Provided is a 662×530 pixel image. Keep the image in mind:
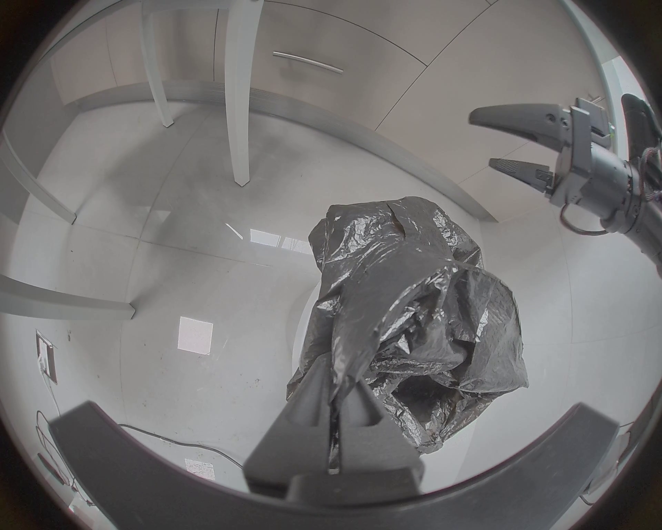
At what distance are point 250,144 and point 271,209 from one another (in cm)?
21.4

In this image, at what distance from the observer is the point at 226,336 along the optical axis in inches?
11.55

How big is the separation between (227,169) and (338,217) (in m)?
0.415

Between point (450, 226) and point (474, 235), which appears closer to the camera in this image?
point (450, 226)

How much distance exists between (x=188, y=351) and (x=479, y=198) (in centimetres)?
103.3

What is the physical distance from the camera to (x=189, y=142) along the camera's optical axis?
328 millimetres

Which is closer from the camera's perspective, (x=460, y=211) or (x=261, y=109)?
(x=261, y=109)

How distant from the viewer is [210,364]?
0.268 metres

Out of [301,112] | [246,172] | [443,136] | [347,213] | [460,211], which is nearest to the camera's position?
[347,213]

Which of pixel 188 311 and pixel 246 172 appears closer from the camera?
pixel 188 311

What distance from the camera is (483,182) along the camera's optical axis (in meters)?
0.493

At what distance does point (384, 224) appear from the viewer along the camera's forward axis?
0.096 meters

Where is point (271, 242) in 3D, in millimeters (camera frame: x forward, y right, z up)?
(367, -128, 48)

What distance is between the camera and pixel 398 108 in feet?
1.108

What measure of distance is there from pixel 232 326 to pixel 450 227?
37.0 centimetres

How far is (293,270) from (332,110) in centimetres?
41.9

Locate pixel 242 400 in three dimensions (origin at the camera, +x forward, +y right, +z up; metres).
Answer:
(0.273, -0.174, -0.264)

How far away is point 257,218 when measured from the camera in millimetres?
366

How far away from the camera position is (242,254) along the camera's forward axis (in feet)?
1.112

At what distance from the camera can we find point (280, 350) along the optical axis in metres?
0.327

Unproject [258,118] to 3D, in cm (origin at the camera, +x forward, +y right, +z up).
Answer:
(41.6, -21.7, 43.6)

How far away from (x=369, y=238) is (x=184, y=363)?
38.9cm

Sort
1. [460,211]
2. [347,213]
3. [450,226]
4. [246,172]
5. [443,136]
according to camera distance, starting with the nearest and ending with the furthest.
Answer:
[347,213]
[450,226]
[246,172]
[443,136]
[460,211]
